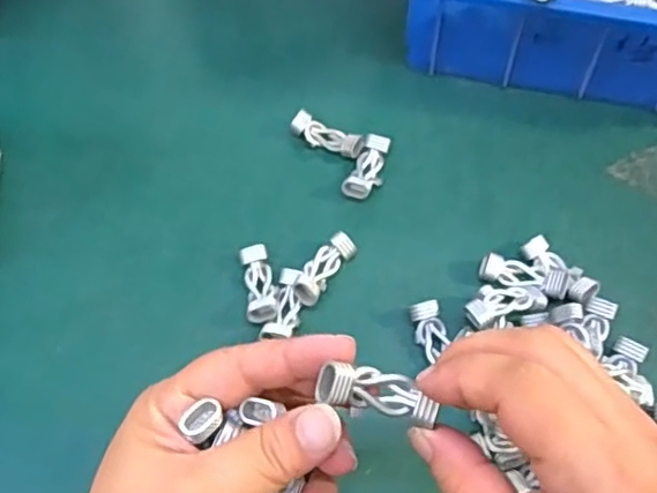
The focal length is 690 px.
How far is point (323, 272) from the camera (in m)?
0.356
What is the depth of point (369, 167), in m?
0.397
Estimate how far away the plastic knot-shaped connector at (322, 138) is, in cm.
41.2
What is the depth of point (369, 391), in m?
0.232
